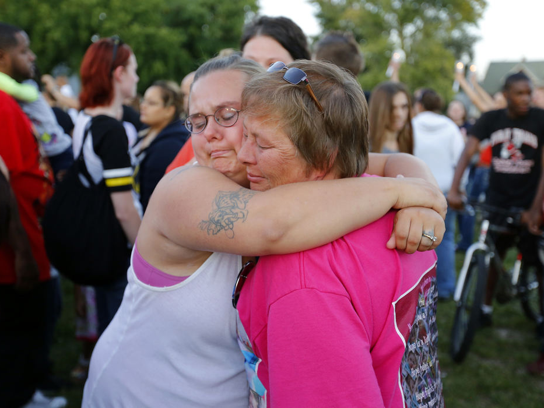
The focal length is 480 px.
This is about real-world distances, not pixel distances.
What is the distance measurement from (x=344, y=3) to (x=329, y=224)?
4314 cm

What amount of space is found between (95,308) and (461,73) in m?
7.28

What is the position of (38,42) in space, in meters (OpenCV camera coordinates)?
(-11.57, -7.99, 24.09)

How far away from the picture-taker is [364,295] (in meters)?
1.18

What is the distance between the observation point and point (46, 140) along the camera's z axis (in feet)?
15.0

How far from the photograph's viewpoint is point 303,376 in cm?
110

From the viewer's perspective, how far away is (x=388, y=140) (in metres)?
4.92

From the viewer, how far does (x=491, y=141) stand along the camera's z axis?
17.4ft

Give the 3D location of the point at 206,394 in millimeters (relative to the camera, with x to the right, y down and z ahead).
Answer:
(-215, 628, 1583)

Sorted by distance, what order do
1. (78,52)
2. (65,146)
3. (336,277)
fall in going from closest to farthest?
(336,277), (65,146), (78,52)

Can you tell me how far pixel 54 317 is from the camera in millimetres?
3940

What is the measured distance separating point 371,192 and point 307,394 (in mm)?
541

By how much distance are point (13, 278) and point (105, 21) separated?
23581mm

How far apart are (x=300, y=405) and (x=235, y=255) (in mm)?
557

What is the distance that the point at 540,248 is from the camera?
179 inches

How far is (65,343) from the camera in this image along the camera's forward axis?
5.21 metres

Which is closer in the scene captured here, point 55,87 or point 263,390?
point 263,390

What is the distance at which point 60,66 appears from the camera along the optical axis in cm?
2643

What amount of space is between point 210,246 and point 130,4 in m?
26.7

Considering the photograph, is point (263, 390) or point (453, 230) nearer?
point (263, 390)

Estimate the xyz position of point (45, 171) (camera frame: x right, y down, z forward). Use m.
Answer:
(-1.83, -0.27, 3.92)

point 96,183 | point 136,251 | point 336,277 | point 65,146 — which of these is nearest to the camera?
point 336,277

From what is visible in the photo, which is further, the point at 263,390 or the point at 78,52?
the point at 78,52
